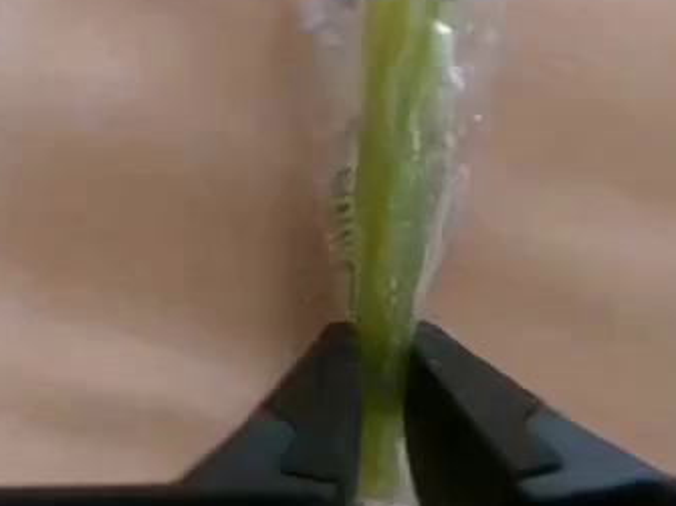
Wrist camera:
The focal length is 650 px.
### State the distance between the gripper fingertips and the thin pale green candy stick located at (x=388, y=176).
Around 1.2 inches.

